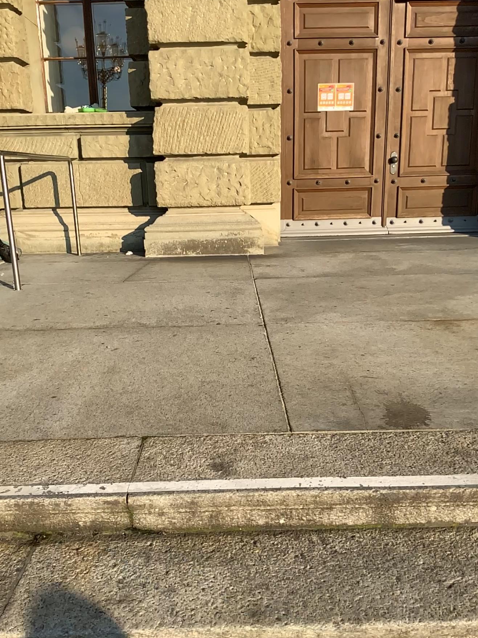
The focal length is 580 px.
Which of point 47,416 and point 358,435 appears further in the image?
point 47,416

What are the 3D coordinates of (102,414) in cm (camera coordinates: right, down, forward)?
(-48, 33, 202)

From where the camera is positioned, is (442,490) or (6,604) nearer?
(6,604)

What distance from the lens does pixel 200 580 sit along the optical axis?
1.38 metres

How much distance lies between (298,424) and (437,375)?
0.73 metres

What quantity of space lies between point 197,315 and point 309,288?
3.28 ft

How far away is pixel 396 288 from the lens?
3.89 meters

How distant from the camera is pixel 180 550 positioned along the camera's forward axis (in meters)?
1.50

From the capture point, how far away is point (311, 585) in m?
1.37

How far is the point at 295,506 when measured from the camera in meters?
1.57

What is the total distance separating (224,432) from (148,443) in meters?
0.25

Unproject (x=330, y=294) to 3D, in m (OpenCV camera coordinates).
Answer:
(0.61, -0.16, 3.81)

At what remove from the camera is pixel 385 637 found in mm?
1322

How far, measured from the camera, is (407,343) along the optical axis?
2741 millimetres

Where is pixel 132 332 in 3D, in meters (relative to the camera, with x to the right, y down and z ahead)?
(-0.56, 0.07, 3.03)

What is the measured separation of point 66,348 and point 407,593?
195 centimetres

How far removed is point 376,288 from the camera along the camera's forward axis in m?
3.91

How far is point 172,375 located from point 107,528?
34.2 inches

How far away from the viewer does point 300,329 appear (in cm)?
302

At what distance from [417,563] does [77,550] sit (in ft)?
2.84

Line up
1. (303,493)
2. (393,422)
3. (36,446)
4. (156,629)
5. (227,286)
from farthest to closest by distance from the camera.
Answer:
(227,286) → (393,422) → (36,446) → (303,493) → (156,629)

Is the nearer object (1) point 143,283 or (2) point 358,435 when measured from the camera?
(2) point 358,435

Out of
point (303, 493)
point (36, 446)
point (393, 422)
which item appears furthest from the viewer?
point (393, 422)
